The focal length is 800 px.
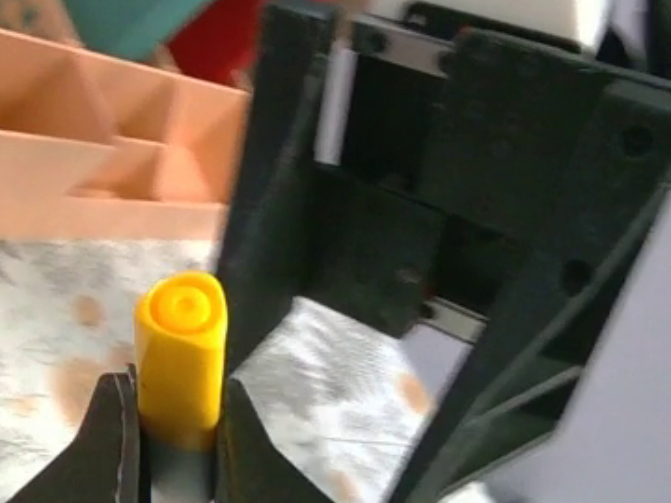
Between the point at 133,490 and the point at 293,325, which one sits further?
the point at 293,325

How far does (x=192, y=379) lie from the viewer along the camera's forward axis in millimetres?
110

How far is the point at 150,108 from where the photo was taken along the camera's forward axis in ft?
1.567

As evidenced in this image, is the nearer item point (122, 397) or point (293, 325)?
point (122, 397)

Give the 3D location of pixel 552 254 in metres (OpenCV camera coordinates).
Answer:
(0.049, 0.001, 0.199)

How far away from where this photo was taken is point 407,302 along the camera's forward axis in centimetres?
25.6

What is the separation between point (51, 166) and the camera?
371 mm

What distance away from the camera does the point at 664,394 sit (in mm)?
744

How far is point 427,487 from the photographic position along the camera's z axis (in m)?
0.194

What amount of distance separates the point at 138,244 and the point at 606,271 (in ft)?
1.205

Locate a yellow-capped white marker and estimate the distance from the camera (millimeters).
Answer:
[183,332], 106 millimeters

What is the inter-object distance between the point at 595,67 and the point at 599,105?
0.46 inches

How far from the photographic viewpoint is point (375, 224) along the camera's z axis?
24.7cm

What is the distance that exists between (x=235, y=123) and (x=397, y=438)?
0.283 m

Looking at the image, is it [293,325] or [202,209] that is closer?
[202,209]

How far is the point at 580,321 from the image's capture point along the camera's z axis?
0.220 m

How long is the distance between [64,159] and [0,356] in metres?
0.102

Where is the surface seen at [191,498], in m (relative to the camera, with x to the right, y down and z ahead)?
(-0.022, 0.037, 0.116)
